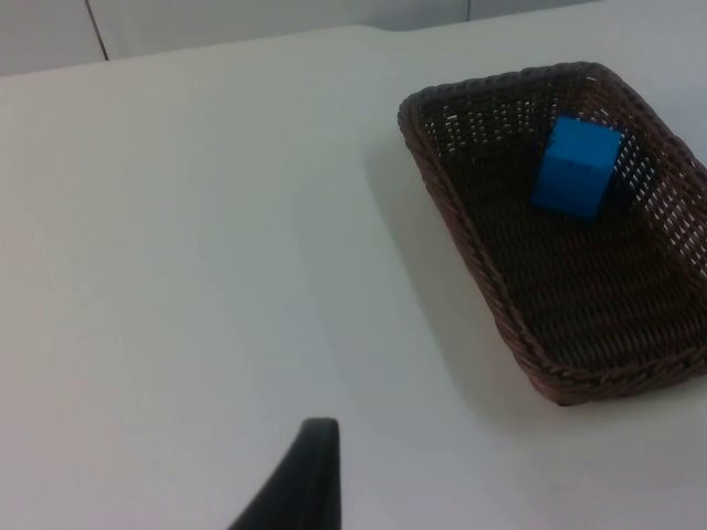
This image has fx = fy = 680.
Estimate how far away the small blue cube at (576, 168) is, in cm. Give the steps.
Physical size ≈ 6.9 cm
Edges: (564, 211), (590, 122)
Apparent size = √((590 − 564)² + (211 − 122)²) = 93 px
Depth = focal length × physical size / apparent size = 680 × 6.9 / 93 = 50.5 cm
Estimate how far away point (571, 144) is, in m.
0.501
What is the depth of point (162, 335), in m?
0.469
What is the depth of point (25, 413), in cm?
42.9
